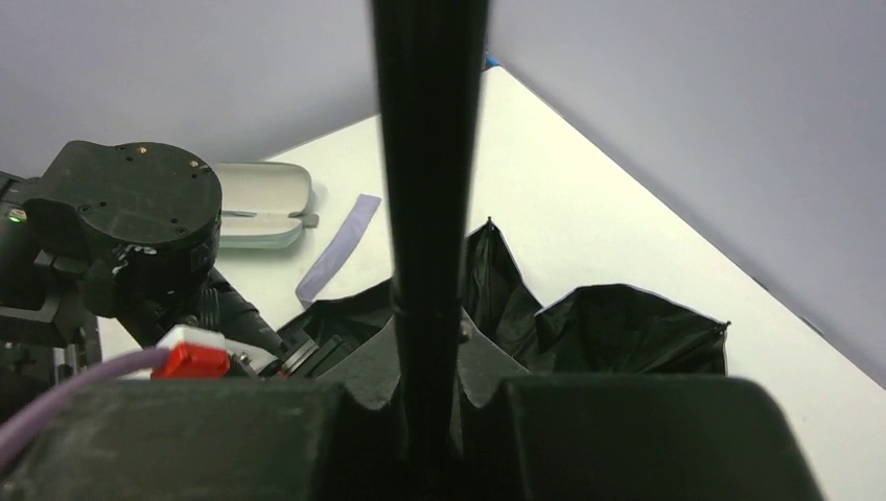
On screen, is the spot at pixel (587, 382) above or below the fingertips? Below.
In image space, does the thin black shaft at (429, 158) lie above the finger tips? Yes.
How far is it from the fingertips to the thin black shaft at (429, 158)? 10.4 centimeters.
